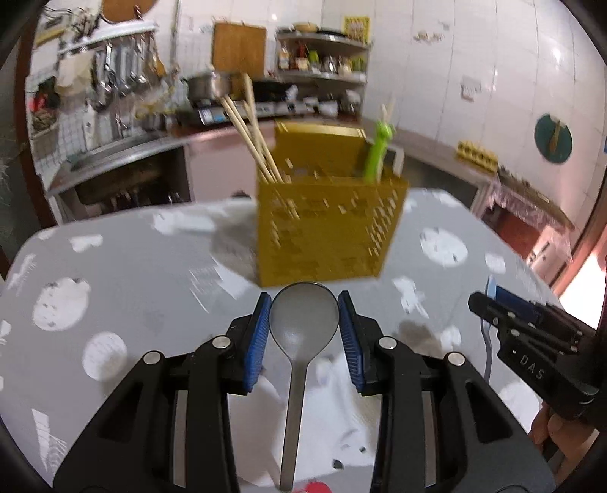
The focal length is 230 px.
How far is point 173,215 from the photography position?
33.7 cm

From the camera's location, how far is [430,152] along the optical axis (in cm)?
101.8

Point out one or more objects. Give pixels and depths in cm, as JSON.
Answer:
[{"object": "matte steel spoon", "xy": [303, 334], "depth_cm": 11.5}]

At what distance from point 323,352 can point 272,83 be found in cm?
138.6

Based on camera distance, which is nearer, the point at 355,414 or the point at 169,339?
the point at 355,414

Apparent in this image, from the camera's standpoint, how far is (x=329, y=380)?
0.594 ft

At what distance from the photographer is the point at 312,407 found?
16.0 cm

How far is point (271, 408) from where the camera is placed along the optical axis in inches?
6.17

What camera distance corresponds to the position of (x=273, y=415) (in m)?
0.151

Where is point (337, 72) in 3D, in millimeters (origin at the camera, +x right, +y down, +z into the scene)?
(262, -1297, 1442)

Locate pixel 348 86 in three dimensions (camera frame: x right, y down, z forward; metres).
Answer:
(0.373, -1.303, 1.631)

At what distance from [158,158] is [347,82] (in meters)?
1.592

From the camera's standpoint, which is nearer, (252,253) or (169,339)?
(169,339)

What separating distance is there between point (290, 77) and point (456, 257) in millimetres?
1834

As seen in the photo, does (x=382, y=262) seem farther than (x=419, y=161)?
No

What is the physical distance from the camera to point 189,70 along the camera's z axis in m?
1.025

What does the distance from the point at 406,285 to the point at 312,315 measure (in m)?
0.207

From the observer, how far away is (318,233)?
0.230 meters
